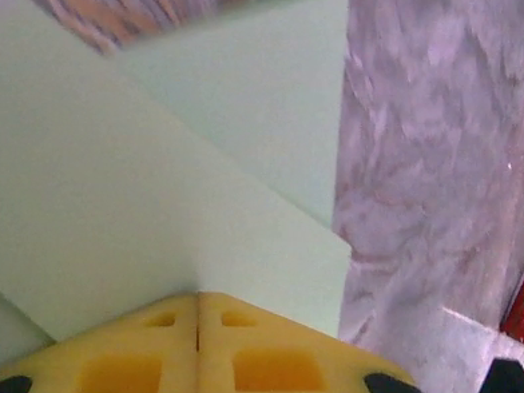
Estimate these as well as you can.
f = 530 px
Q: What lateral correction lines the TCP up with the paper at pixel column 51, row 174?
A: 0.7 inches left
